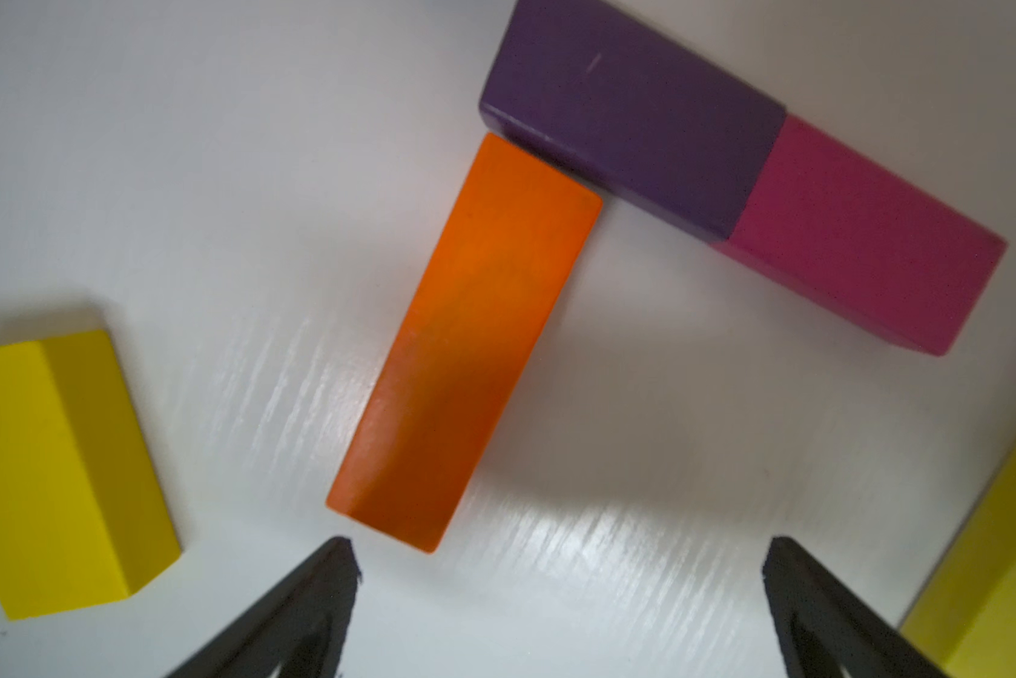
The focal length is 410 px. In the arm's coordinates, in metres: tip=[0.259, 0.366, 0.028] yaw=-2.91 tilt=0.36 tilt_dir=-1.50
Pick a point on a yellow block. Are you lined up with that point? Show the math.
Yellow block: at (72, 531)
Going straight down, the gripper lands at: (550, 521)
Offset right in the image ≈ -0.113 m
Offset up in the image ≈ 0.008 m (as if seen from straight overhead; perspective puts the point's pixel below the landing spot)
Image right, in the arm's axes = (cos(yaw), sin(yaw)) = (cos(-2.91), sin(-2.91)) = (-0.973, -0.230)
Image up, in the arm's axes = (-sin(yaw), cos(yaw)) = (0.230, -0.973)
Move = offset right × image right + offset up × image up = -0.113 × (-0.973, -0.230) + 0.008 × (0.230, -0.973) = (0.112, 0.018) m
Target = tip + move = (0.259, 0.366) + (0.112, 0.018) = (0.371, 0.384) m
Distance to move = √(0.112² + 0.018²) = 0.113 m
Lined up (within 0.02 m)? 0.113 ≥ 0.02, so no
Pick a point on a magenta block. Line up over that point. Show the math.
Magenta block: at (839, 231)
Going straight down, the gripper lands at: (550, 521)
Offset right in the image ≈ 0.065 m
Offset up in the image ≈ 0.073 m
Image right, in the arm's axes = (cos(yaw), sin(yaw)) = (cos(-2.91), sin(-2.91)) = (-0.973, -0.230)
Image up, in the arm's axes = (-sin(yaw), cos(yaw)) = (0.230, -0.973)
Move = offset right × image right + offset up × image up = 0.065 × (-0.973, -0.230) + 0.073 × (0.230, -0.973) = (-0.046, -0.086) m
Target = tip + move = (0.259, 0.366) + (-0.046, -0.086) = (0.213, 0.280) m
Distance to move = √((-0.046)² + (-0.086)²) = 0.098 m
Lined up before moving (within 0.02 m)? 0.098 ≥ 0.02, so no
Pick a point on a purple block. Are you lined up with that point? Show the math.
Purple block: at (613, 102)
Going straight down, the gripper lands at: (550, 521)
Offset right in the image ≈ 0.012 m
Offset up in the image ≈ 0.098 m
Image right, in the arm's axes = (cos(yaw), sin(yaw)) = (cos(-2.91), sin(-2.91)) = (-0.973, -0.230)
Image up, in the arm's axes = (-sin(yaw), cos(yaw)) = (0.230, -0.973)
Move = offset right × image right + offset up × image up = 0.012 × (-0.973, -0.230) + 0.098 × (0.230, -0.973) = (0.011, -0.098) m
Target = tip + move = (0.259, 0.366) + (0.011, -0.098) = (0.270, 0.268) m
Distance to move = √(0.011² + (-0.098)²) = 0.099 m
Lined up (within 0.02 m)? 0.099 ≥ 0.02, so no
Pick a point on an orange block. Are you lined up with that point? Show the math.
Orange block: at (524, 213)
Going straight down, the gripper lands at: (550, 521)
Offset right in the image ≈ -0.008 m
Offset up in the image ≈ 0.077 m
Image right, in the arm's axes = (cos(yaw), sin(yaw)) = (cos(-2.91), sin(-2.91)) = (-0.973, -0.230)
Image up, in the arm's axes = (-sin(yaw), cos(yaw)) = (0.230, -0.973)
Move = offset right × image right + offset up × image up = -0.008 × (-0.973, -0.230) + 0.077 × (0.230, -0.973) = (0.025, -0.073) m
Target = tip + move = (0.259, 0.366) + (0.025, -0.073) = (0.284, 0.293) m
Distance to move = √(0.025² + (-0.073)²) = 0.077 m
Lined up (within 0.02 m)? 0.077 ≥ 0.02, so no
